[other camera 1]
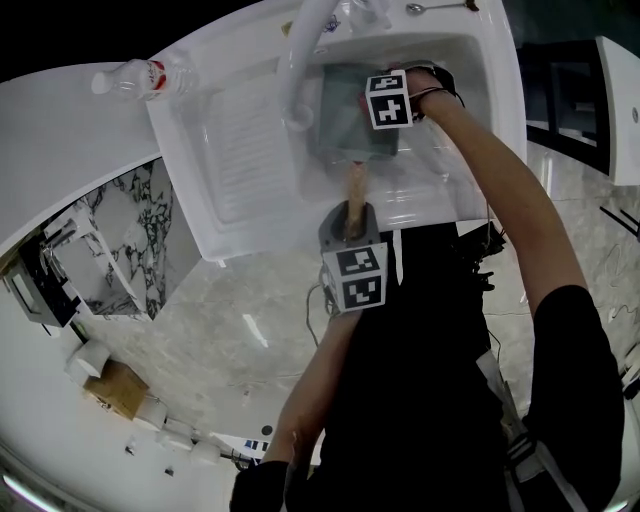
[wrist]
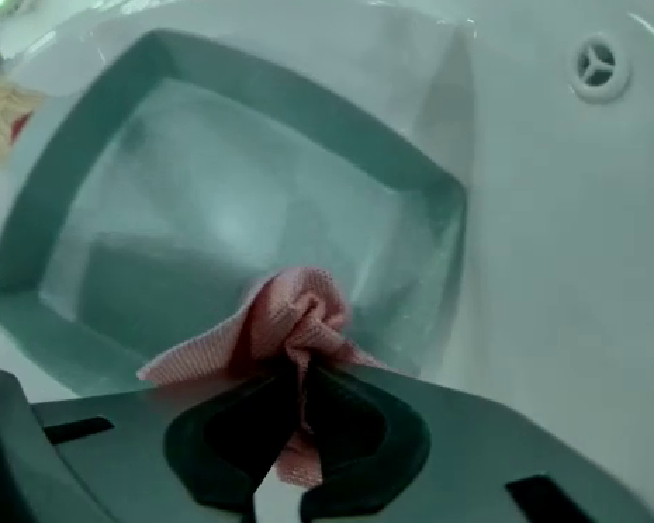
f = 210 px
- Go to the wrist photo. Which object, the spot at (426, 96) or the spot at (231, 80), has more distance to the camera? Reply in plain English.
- That would be the spot at (426, 96).
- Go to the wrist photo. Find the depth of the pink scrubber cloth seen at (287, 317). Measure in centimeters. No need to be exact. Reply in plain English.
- Its depth is about 10 centimeters.
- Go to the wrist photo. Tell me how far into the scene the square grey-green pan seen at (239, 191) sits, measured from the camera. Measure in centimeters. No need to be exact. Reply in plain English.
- Its depth is about 10 centimeters.
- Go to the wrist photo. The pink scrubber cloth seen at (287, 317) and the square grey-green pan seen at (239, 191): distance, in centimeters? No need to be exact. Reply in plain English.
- They're about 7 centimeters apart.
